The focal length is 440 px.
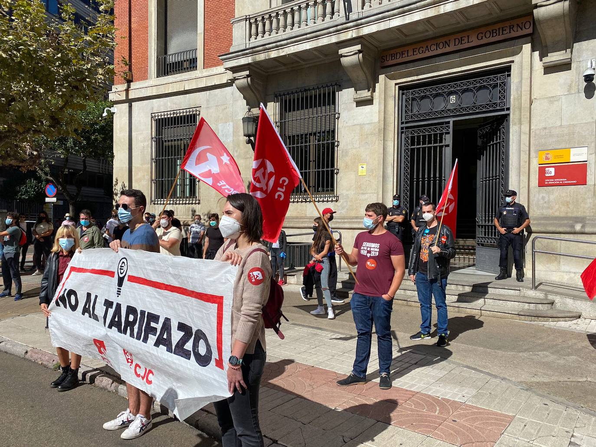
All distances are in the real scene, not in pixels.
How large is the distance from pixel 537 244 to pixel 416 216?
8.61 ft

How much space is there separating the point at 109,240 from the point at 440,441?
1144 centimetres

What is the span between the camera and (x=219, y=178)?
20.2 feet

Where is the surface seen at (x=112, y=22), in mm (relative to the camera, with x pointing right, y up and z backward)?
(-7702, 8322, -18203)

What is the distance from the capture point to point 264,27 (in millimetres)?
13305

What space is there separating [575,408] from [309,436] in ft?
8.11

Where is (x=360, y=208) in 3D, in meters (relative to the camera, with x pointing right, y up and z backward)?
(1.75, 0.41, -12.35)

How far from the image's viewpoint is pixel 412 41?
11398mm

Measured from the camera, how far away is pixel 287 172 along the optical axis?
470 centimetres

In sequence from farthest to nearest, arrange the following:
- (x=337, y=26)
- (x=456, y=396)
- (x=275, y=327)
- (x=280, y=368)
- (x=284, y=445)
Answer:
(x=337, y=26) → (x=280, y=368) → (x=456, y=396) → (x=284, y=445) → (x=275, y=327)

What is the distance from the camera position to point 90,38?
1131 cm

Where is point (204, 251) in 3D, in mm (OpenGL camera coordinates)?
(-2412, -728, -11336)

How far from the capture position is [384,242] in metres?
4.63

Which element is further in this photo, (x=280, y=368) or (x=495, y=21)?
(x=495, y=21)

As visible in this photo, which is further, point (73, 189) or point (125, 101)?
point (73, 189)

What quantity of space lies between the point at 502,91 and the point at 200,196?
392 inches

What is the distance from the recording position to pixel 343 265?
12.5 m

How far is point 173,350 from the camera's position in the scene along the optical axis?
3010mm

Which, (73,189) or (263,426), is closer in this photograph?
(263,426)

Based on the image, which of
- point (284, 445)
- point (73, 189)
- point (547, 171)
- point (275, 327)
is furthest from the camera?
point (73, 189)

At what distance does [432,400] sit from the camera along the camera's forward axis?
13.5ft

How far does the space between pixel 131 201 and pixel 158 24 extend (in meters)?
15.3

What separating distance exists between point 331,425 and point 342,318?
431 centimetres
